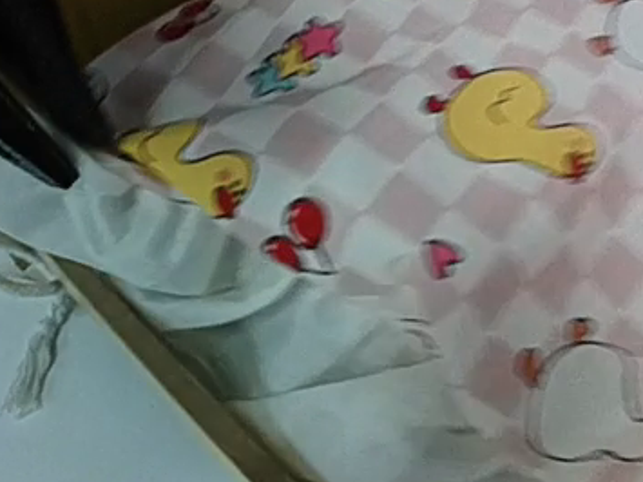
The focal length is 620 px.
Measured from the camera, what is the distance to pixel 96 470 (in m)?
0.26

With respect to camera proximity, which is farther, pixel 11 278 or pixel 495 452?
pixel 11 278

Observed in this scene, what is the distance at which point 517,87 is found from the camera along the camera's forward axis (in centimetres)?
18.2

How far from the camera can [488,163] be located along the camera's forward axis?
0.563ft

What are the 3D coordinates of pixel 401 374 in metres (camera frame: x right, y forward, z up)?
(0.023, 0.174, -0.037)

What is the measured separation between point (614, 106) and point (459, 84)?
0.05m

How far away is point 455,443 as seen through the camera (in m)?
0.17

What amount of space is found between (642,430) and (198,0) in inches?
8.17

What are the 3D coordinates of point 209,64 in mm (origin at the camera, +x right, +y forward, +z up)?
(-36, 198, 59)

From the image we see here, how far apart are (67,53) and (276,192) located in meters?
0.07

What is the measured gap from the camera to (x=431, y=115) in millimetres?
180

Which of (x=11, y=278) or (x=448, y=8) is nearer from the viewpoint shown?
(x=448, y=8)

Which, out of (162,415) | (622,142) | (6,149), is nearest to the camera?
(6,149)

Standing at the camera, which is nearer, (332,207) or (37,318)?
(332,207)

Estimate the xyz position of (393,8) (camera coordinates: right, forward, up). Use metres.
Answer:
(0.026, 0.202, 0.078)

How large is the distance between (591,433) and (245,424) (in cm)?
10.5

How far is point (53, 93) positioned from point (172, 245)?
0.05 m

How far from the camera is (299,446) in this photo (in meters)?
0.18

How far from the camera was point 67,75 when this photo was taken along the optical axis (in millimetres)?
145

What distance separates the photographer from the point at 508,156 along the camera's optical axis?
6.80 inches

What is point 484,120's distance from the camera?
0.18 metres

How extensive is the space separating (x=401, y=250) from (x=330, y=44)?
77 millimetres

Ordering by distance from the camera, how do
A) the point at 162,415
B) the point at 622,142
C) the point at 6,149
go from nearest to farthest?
the point at 6,149 < the point at 622,142 < the point at 162,415
